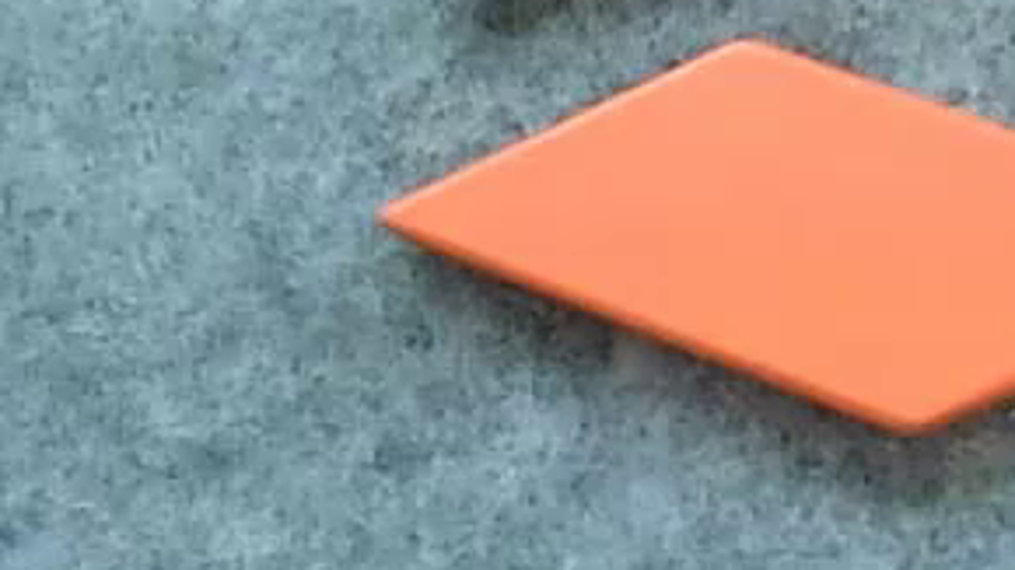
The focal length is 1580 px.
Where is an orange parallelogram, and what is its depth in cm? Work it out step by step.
Location: (827, 232)
Opposite edges: (796, 389), (900, 92)
Size in the image = √((900 − 796)² + (389 − 92)²) = 315 px
Real size ≈ 2.4 cm
Depth = focal length × real size ÷ size in the image = 1580 × 2.4 ÷ 315 = 12.0 cm
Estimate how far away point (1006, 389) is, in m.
0.121
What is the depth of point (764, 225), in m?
0.125
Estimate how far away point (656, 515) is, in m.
0.134
